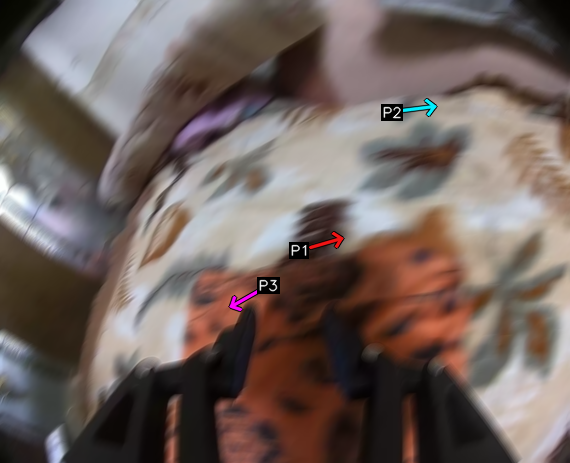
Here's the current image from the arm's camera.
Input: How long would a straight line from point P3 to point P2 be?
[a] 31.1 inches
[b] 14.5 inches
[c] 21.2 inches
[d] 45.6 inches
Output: [b]
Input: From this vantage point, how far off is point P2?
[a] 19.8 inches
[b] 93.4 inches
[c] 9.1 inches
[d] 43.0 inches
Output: [c]
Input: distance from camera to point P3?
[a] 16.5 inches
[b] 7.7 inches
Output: [b]
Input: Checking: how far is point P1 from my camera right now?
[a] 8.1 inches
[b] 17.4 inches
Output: [a]
